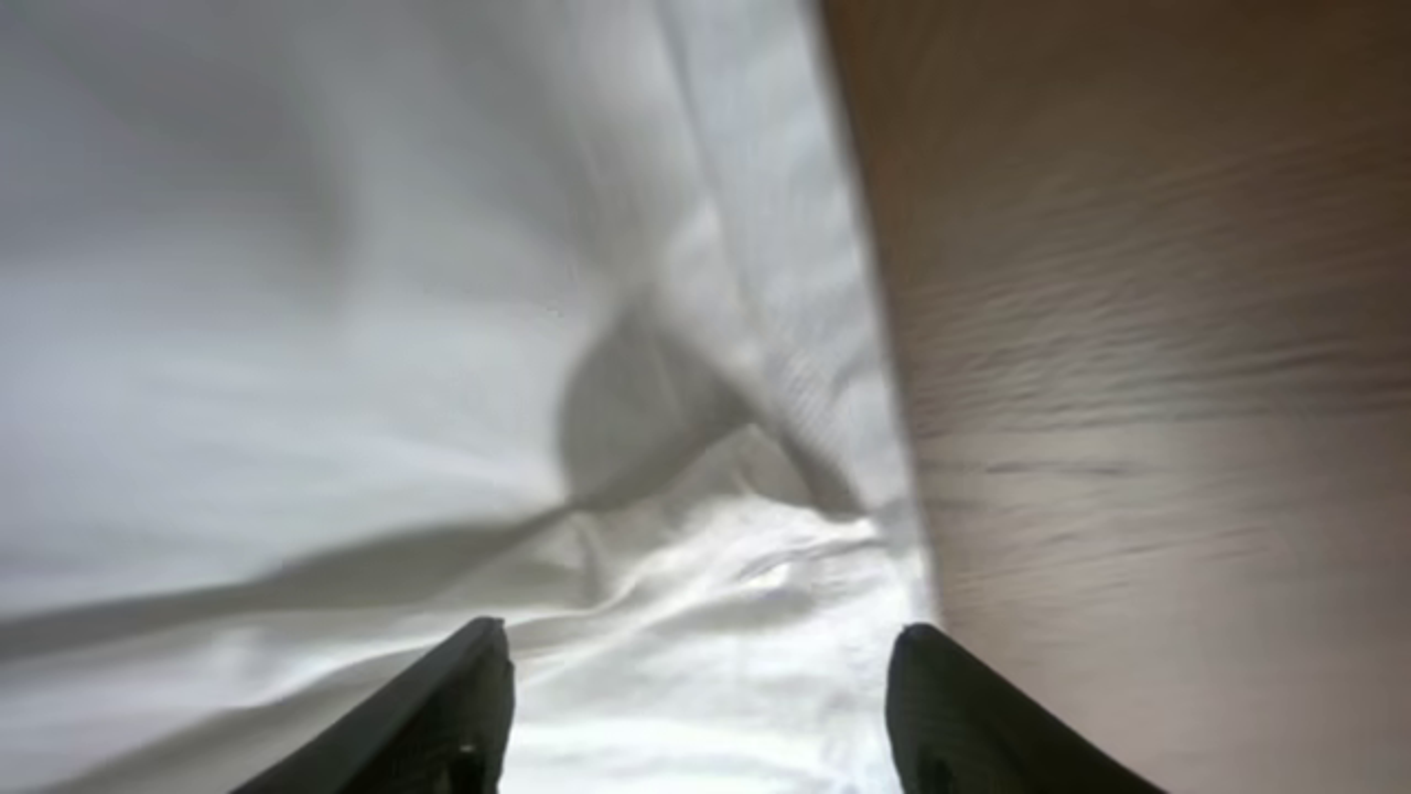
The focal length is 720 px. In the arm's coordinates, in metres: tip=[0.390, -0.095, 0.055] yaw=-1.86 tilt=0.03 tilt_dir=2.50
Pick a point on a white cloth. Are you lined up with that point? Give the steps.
White cloth: pixel (444, 353)
Spot straight below the gripper: (704, 425)
Offset right in the image ≈ -0.053 m
Offset up in the image ≈ 0.016 m
Image right, in the arm's axes = (cos(yaw), sin(yaw)) = (cos(-1.86), sin(-1.86)) = (-0.285, -0.958)
Image up, in the arm's axes = (-sin(yaw), cos(yaw)) = (0.958, -0.285)
Move = offset right * image right + offset up * image up = -0.053 * (-0.285, -0.958) + 0.016 * (0.958, -0.285) = (0.030, 0.046) m
Target = tip + move = (0.390, -0.095) + (0.030, 0.046) = (0.420, -0.049) m
Distance to move = sqrt(0.030^2 + 0.046^2) = 0.055 m
Lined up (within 0.02 m)? 0.055 >= 0.02, so no
